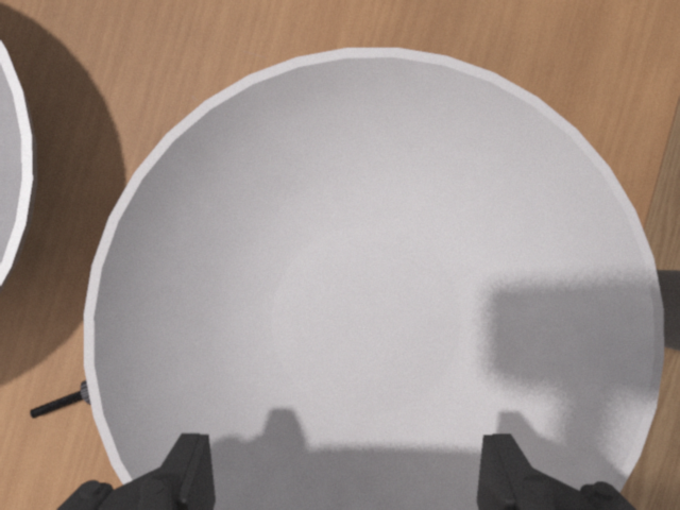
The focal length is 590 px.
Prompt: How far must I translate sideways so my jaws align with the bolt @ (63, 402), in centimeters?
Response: 10.6 centimeters left.

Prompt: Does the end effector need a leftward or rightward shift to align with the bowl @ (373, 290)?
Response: Right.

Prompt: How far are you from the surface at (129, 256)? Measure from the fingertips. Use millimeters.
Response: Roughly 93 millimeters.

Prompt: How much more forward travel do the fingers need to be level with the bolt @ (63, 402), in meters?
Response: Roughly 0.054 meters.

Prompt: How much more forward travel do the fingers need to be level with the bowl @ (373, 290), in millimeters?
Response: Roughly 73 millimeters.

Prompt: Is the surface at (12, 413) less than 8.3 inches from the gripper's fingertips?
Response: Yes.

